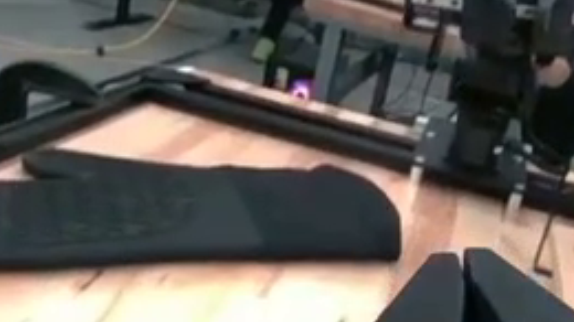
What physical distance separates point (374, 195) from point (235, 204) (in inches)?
5.04

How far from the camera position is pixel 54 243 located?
1.545 ft

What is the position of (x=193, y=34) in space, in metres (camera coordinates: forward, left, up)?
(4.321, 0.530, 0.745)

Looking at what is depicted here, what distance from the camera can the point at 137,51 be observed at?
3.95m

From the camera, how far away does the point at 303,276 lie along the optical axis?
1.685ft

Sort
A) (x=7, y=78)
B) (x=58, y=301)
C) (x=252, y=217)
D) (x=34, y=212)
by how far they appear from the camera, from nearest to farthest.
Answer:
(x=58, y=301), (x=34, y=212), (x=252, y=217), (x=7, y=78)

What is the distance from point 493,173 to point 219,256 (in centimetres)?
36.1

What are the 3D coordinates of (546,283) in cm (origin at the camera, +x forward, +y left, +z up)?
(57.0, -21.6, -10.2)

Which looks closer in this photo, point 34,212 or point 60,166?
point 34,212

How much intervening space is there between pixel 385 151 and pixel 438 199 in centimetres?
9.7

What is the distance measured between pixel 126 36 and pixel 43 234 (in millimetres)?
3847

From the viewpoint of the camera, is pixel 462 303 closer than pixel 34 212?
Yes

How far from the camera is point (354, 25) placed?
6.596 ft

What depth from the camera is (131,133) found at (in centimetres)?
72.5

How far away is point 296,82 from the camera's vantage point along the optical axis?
2.83 m

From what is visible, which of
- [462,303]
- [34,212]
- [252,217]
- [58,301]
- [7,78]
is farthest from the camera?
[7,78]

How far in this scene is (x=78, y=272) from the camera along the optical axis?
18.52 inches

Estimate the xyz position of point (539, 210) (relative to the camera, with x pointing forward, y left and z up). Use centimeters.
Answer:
(73.6, -27.1, -5.3)

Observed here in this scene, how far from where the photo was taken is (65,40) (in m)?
4.03

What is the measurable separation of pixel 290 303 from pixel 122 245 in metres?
0.12

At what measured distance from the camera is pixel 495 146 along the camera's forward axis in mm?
747

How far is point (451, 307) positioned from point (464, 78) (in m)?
0.66

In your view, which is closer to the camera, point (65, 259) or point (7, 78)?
point (65, 259)
